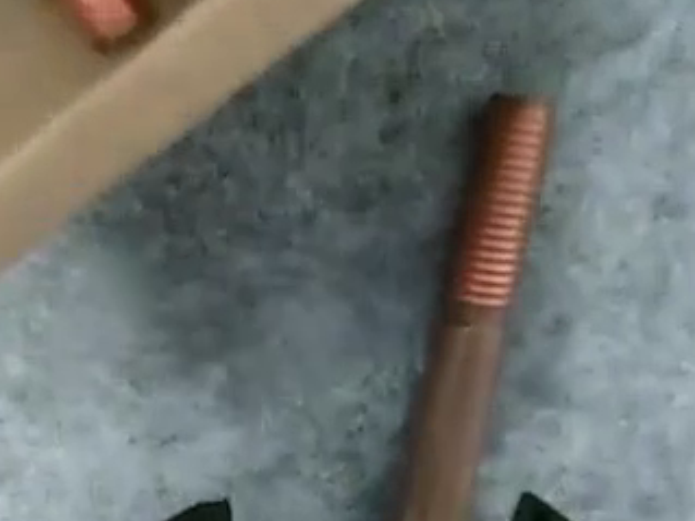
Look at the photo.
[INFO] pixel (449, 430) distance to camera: 13.3cm
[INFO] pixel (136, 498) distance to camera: 14.3cm
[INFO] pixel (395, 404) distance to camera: 14.3cm
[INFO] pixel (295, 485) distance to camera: 14.4cm
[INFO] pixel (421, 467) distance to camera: 13.5cm
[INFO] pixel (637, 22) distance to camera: 13.6cm
